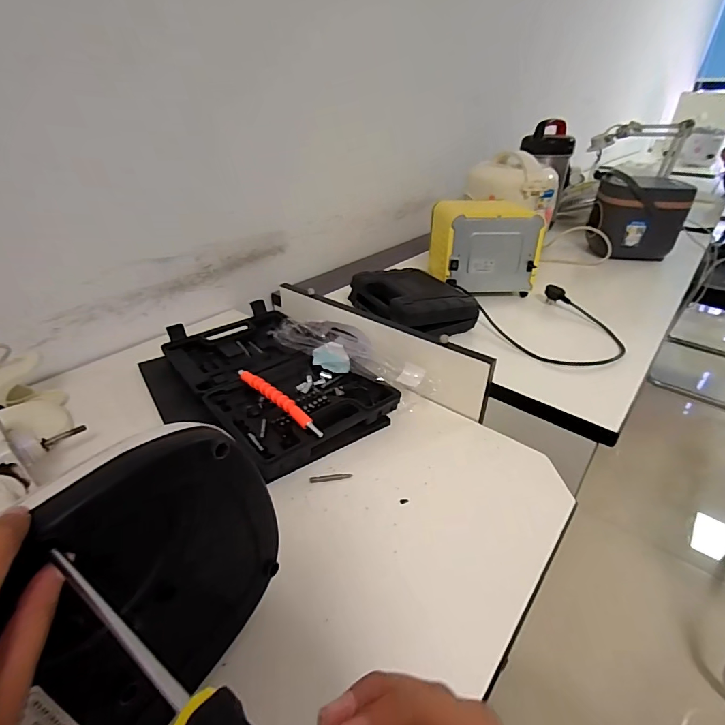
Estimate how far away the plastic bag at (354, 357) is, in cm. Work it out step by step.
Endpoints: (274, 331), (432, 384)
Physical span ≈ 24.5 cm
Apparent span = sqrt((432 - 274)^2 + (384 - 331)^2) = 167 px
Focal length ≈ 410 px
Depth = focal length * physical span / apparent span = 410 * 24.5 / 167 = 60.1 cm
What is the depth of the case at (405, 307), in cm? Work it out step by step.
Endpoints: (353, 275), (475, 324)
Physical span ≈ 24.3 cm
Apparent span = sqrt((475 - 353)^2 + (324 - 275)^2) = 131 px
Depth = focal length * physical span / apparent span = 410 * 24.3 / 131 = 76.1 cm
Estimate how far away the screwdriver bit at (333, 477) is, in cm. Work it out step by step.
Endpoints: (309, 480), (352, 474)
Physical span ≈ 5.0 cm
Apparent span = sqrt((352 - 309)^2 + (480 - 474)^2) = 43 px
Depth = focal length * physical span / apparent span = 410 * 5.0 / 43 = 47.7 cm
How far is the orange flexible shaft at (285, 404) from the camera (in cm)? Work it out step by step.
Endpoints: (240, 370), (323, 435)
Physical span ≈ 13.2 cm
Apparent span = sqrt((323 - 240)^2 + (435 - 370)^2) = 105 px
Depth = focal length * physical span / apparent span = 410 * 13.2 / 105 = 51.5 cm
